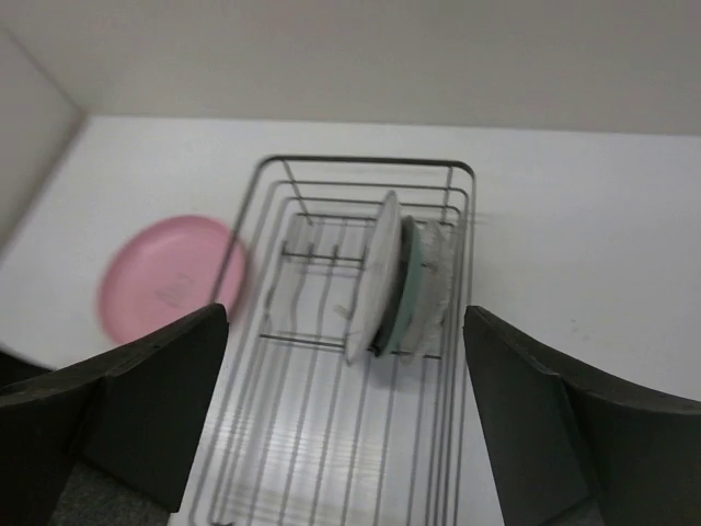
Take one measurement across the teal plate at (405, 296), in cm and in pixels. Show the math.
Actual size ≈ 12.3 cm
Edges: (387, 353), (418, 227)
Apparent size = √((418 - 387)² + (353 - 227)²) = 130 px
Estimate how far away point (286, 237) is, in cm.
58.3
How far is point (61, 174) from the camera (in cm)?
70.9
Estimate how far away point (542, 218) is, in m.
0.539
